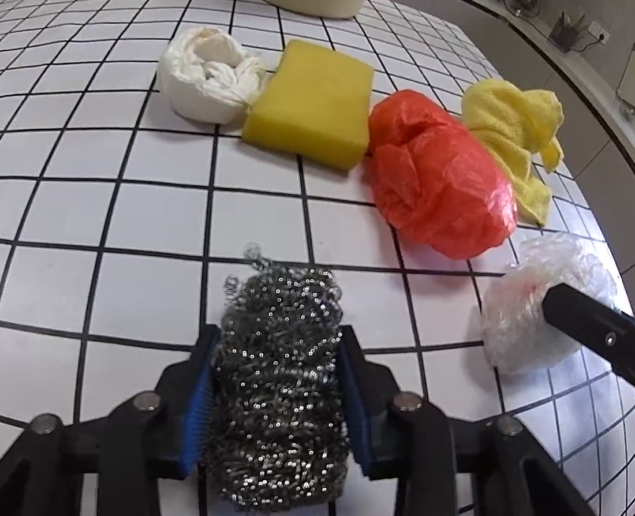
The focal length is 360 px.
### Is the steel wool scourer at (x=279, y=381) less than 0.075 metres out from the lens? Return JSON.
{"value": false}

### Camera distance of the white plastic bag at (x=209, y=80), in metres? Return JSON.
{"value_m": 0.158}

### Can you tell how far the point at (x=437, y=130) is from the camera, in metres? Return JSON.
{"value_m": 0.159}

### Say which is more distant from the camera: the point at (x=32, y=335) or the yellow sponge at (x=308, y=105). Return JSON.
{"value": "yellow sponge at (x=308, y=105)"}

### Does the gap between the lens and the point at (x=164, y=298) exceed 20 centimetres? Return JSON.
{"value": false}

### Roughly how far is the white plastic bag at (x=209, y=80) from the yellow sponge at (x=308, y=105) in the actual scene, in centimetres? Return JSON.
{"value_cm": 5.4}

